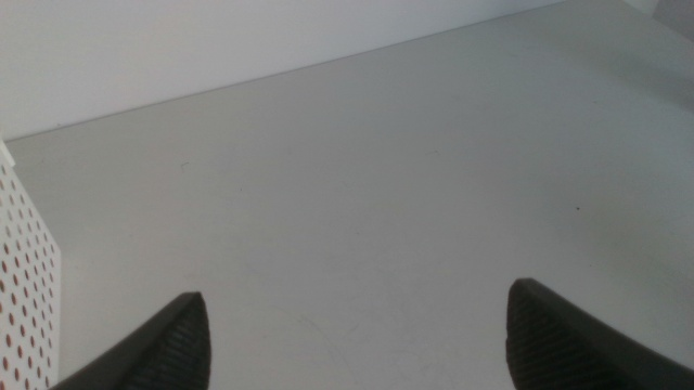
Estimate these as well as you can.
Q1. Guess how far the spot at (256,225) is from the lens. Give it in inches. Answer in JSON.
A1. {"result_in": 18.6}

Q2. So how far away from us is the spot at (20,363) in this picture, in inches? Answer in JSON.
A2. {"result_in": 12.5}

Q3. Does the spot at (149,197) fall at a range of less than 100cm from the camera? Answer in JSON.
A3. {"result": true}

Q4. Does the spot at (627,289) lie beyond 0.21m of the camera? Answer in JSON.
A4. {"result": true}

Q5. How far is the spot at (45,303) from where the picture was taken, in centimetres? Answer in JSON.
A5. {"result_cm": 38.3}

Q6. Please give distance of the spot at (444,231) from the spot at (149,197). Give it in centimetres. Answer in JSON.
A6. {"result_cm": 29.5}

